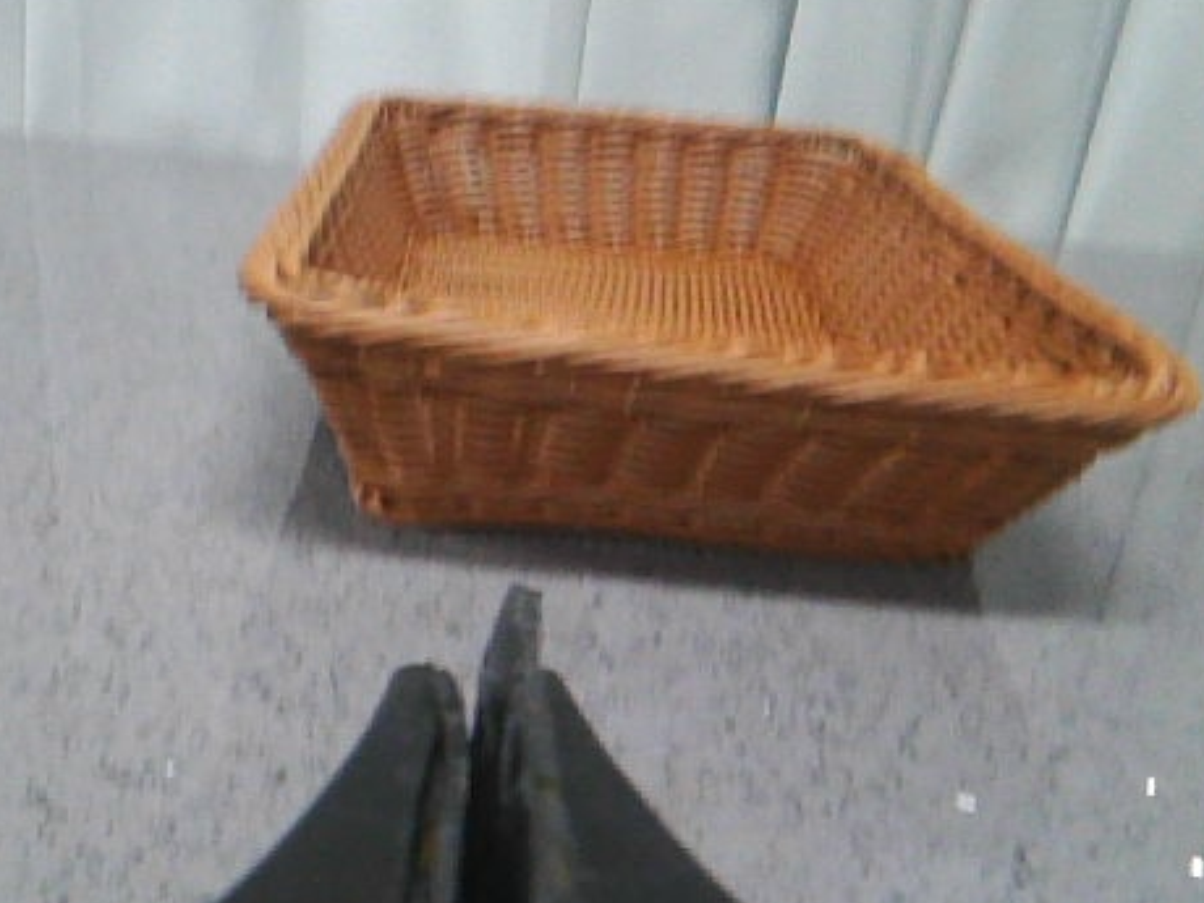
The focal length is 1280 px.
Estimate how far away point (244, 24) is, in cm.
72.5
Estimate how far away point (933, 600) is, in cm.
33.8
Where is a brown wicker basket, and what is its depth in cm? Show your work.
Position in the image: (697, 344)
Edge pixels: (250, 298), (1190, 368)
Apparent size = √((1190 − 250)² + (368 − 298)²) = 943 px
True size ≈ 23.3 cm
Distance from the camera = focal length × true size / apparent size = 1280 × 23.3 / 943 = 31.6 cm
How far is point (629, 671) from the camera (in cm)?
29.2
